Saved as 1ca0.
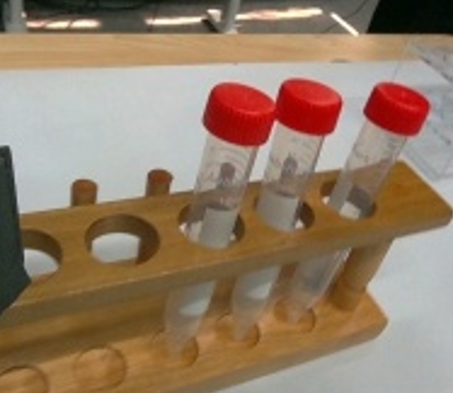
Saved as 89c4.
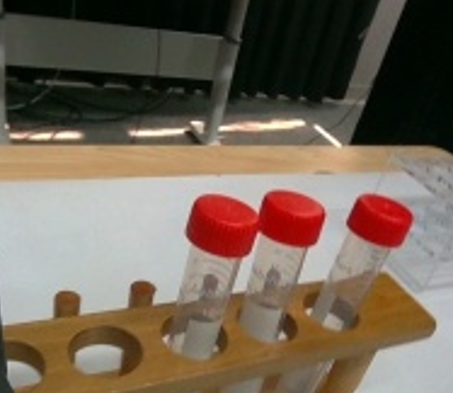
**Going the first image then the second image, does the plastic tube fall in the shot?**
yes

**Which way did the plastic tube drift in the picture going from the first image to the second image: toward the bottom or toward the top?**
toward the bottom

